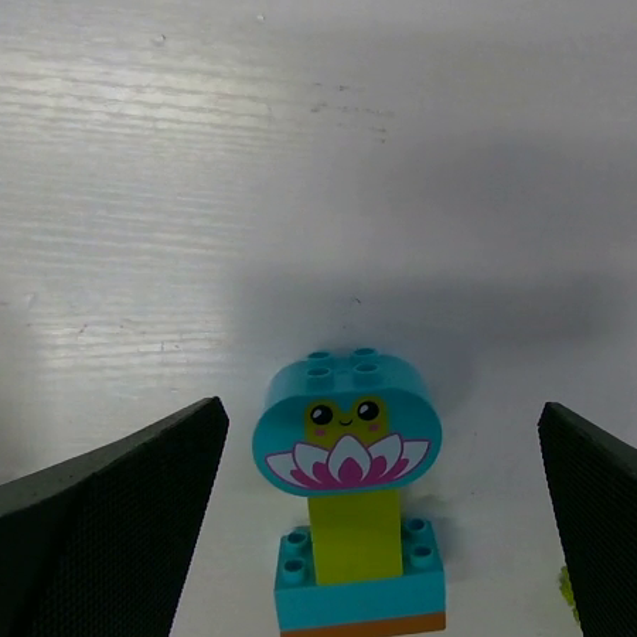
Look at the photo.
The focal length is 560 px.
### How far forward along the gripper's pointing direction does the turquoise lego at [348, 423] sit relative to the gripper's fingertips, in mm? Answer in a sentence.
The approach depth from the fingertips to the turquoise lego at [348, 423] is about 13 millimetres.

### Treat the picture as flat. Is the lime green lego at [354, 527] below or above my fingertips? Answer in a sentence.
The lime green lego at [354, 527] appears below the fingertips in the picture.

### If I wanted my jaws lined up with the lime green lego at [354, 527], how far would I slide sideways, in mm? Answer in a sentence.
The left-right offset of the lime green lego at [354, 527] with respect to the end effector is 10 millimetres to the left.

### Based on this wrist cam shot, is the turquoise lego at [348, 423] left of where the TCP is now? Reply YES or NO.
YES

